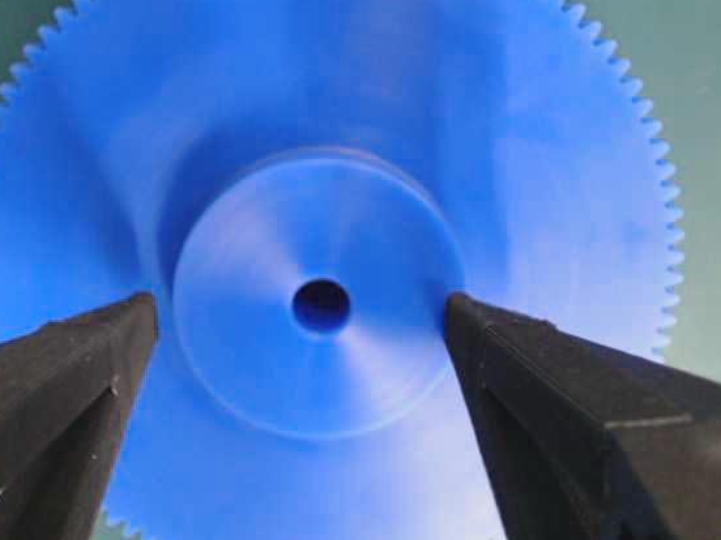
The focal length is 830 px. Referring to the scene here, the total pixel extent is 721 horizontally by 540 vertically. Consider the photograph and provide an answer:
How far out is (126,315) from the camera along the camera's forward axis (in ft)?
0.474

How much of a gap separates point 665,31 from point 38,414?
0.143 meters

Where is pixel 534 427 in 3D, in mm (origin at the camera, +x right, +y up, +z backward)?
(24, -21, -114)

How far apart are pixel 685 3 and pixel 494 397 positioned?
96 millimetres

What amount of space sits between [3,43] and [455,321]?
0.367ft

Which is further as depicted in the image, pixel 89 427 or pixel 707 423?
pixel 89 427

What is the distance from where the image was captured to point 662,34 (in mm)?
176

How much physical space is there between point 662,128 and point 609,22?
25 mm

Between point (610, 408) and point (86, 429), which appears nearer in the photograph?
point (610, 408)

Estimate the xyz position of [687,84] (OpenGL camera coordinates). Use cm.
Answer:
(6.9, 3.9, -17.8)

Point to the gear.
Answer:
[315, 89]

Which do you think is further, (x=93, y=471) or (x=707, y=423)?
(x=93, y=471)

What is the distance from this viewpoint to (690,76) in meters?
0.178

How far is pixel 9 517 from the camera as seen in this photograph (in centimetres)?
12.3

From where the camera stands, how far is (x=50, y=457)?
13.2 centimetres

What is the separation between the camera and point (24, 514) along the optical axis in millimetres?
125

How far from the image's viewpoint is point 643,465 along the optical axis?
89mm

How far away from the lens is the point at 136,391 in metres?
0.152
